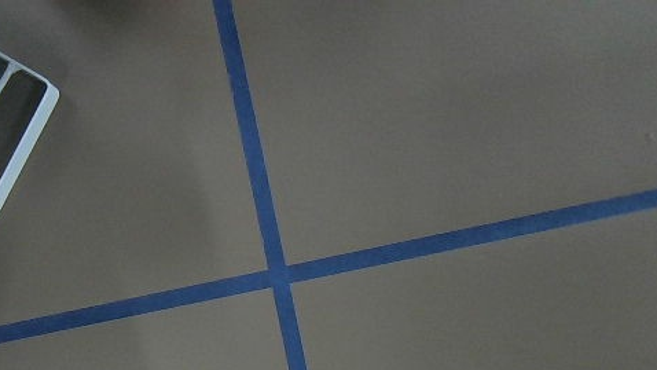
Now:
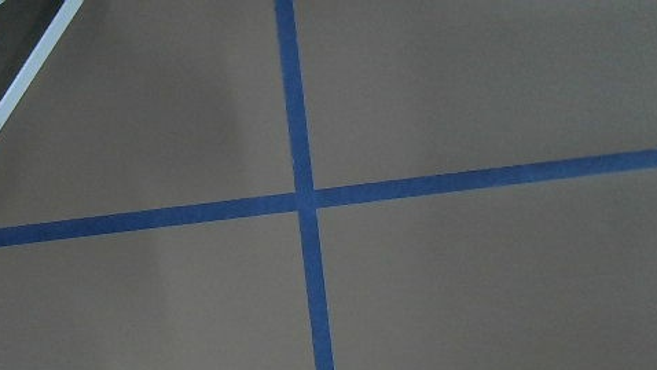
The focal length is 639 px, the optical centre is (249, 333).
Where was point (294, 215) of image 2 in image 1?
[269, 291]
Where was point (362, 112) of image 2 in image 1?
[326, 187]
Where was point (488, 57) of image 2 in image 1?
[446, 122]
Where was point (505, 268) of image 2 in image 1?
[480, 327]
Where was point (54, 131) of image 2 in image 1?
[36, 232]
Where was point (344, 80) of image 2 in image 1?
[306, 158]
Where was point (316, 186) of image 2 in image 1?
[288, 262]
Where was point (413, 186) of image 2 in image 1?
[382, 254]
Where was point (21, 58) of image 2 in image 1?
[0, 167]
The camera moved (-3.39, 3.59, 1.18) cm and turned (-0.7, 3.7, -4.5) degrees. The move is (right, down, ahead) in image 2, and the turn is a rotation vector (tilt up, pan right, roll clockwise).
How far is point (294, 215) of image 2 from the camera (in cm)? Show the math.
Match in image 1: (269, 291)
Lens distortion: small
Without the rotation = (269, 291) rotated by (0.7, -3.7, 4.5) degrees = (231, 283)
Parallax in y = 283 - 215 = 68 px
Pixels from centre = 283 - 333 = -50 px
Depth = (focal length * move down - pixels from centre * move ahead) / parallax = (639 * 3.59 - (-50) * 1.18) / 68 = (2294.01 - (-59)) / 68 = 2353.01 / 68 = 34.6 cm
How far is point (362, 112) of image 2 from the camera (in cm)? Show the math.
Match in image 1: (326, 187)
Lens distortion: small
Without the rotation = (326, 187) rotated by (0.7, -3.7, 4.5) degrees = (296, 185)
Parallax in y = 185 - 112 = 73 px
Pixels from centre = 185 - 333 = -148 px
Depth = (focal length * move down - pixels from centre * move ahead) / parallax = (639 * 3.59 - (-148) * 1.18) / 73 = (2294.01 - (-174.64)) / 73 = 2468.65 / 73 = 33.8 cm
